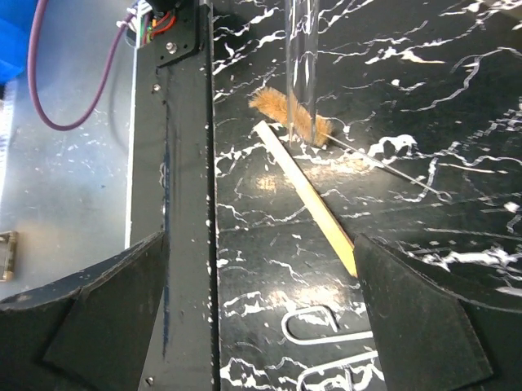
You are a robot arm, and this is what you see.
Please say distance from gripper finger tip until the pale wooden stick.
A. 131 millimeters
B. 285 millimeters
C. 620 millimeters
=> A
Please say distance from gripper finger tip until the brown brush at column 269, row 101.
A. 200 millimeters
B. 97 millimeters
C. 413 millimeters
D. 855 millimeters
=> A
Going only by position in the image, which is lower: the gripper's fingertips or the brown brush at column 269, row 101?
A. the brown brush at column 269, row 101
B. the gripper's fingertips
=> B
